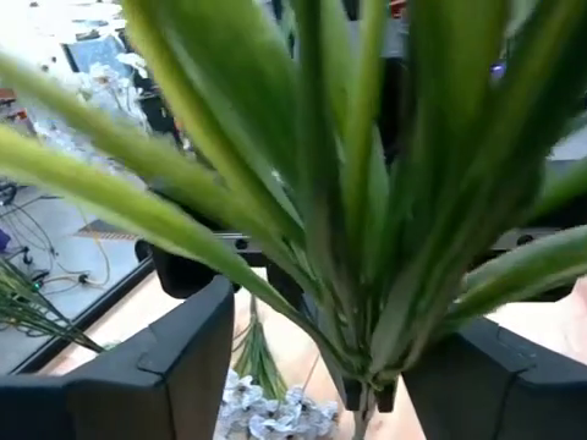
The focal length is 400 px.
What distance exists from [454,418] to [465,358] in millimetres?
13

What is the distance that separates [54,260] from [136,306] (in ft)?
9.758

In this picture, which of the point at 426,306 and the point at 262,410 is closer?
the point at 426,306

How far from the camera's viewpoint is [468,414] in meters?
0.069

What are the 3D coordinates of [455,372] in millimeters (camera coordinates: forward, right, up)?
(72, 29, -28)

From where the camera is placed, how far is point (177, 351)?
0.063 meters

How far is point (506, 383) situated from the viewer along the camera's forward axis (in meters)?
0.060

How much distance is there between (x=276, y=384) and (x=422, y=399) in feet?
1.114

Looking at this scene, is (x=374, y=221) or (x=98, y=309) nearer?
(x=374, y=221)

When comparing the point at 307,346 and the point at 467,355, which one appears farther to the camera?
the point at 307,346

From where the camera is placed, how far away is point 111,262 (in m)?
2.827

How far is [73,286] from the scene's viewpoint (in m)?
2.615

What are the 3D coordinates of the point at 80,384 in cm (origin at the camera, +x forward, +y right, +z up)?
(3.5, -1.9, -1.5)

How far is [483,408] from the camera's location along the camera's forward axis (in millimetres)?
65

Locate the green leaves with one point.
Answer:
(345, 220)

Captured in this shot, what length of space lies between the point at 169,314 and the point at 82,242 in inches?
144.09

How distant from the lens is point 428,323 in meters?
0.079

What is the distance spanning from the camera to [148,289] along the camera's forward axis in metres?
0.639
